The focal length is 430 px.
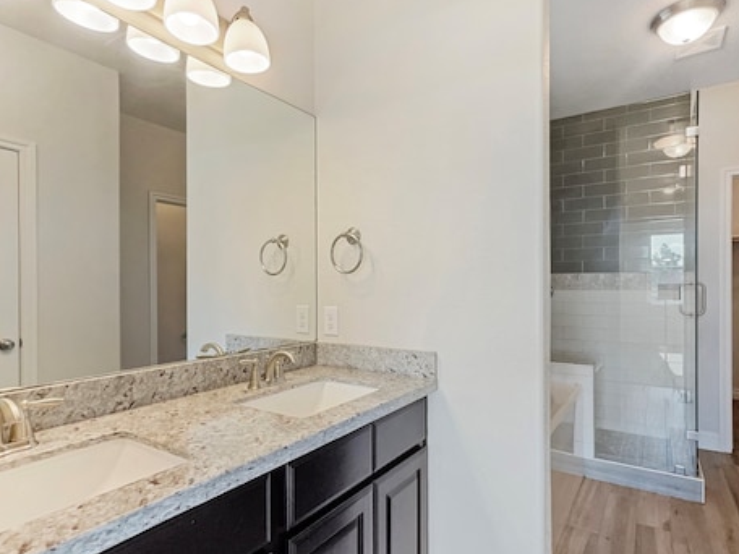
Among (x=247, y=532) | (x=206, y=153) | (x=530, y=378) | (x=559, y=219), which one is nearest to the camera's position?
(x=247, y=532)

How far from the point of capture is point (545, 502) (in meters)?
1.37

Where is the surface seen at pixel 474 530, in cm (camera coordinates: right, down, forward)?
(38, 91, 148)

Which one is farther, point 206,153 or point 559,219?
point 559,219

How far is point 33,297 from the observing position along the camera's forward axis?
47.5 inches

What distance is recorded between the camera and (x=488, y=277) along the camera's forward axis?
1.49m

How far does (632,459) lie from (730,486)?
57cm

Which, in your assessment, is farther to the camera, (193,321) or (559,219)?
(559,219)

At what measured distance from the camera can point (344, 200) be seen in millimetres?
1880

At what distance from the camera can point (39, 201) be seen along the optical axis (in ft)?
4.05

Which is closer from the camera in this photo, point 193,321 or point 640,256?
point 193,321

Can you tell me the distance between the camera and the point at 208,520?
32.5 inches

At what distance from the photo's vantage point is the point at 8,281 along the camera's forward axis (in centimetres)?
116

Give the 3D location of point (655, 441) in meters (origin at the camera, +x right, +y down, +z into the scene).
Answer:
(1.83, 1.06, 2.62)

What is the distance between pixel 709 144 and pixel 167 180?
3713mm

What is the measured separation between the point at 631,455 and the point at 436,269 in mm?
2150

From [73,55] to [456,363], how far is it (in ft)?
5.00

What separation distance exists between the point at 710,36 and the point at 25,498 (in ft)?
11.0

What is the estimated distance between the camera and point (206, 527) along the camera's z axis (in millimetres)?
821

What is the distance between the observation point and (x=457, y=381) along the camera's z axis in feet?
5.05

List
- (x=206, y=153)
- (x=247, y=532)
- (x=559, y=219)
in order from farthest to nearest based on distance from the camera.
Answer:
1. (x=559, y=219)
2. (x=206, y=153)
3. (x=247, y=532)

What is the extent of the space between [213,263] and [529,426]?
1.30 metres

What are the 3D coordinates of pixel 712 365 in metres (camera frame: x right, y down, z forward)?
(2.57, 0.67, 3.08)
